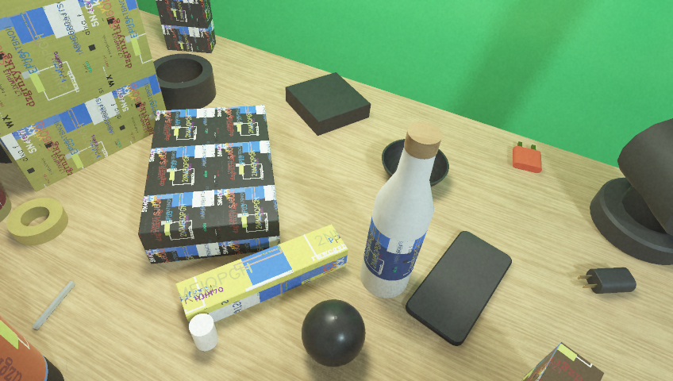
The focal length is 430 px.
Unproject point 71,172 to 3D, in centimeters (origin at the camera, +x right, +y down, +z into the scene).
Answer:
(-37.7, -2.5, 61.1)

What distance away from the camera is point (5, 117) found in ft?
1.67

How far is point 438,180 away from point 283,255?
0.824 ft

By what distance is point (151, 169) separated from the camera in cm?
54.7

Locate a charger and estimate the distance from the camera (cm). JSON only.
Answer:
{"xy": [609, 280], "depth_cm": 52.8}

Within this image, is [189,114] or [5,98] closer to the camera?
[5,98]

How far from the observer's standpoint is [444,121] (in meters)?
0.76

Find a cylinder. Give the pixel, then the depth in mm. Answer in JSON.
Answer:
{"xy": [203, 332], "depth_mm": 433}

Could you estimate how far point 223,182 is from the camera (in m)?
0.54

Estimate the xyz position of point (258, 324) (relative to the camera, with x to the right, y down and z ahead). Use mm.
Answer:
(-88, 150, 481)

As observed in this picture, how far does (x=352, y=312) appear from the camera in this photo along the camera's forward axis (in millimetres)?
435

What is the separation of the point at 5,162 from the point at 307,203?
1.443ft

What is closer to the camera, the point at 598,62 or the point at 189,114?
the point at 189,114

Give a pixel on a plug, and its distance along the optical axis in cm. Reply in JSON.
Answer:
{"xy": [527, 158], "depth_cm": 68.7}

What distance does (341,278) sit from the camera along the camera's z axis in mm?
529

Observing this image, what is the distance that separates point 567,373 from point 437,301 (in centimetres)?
15.8

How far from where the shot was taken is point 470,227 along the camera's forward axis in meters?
0.60

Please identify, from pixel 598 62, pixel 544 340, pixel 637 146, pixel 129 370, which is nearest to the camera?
pixel 129 370

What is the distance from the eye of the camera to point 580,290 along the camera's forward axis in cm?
54.2

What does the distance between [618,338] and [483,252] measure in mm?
176
